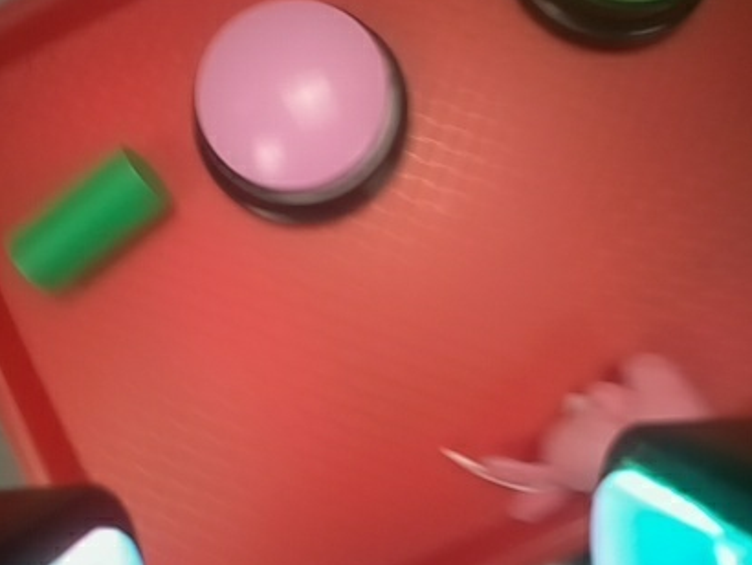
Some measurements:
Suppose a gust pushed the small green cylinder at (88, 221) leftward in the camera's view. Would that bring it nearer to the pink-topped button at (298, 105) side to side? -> no
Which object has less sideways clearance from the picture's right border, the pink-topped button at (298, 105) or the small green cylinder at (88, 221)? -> the pink-topped button
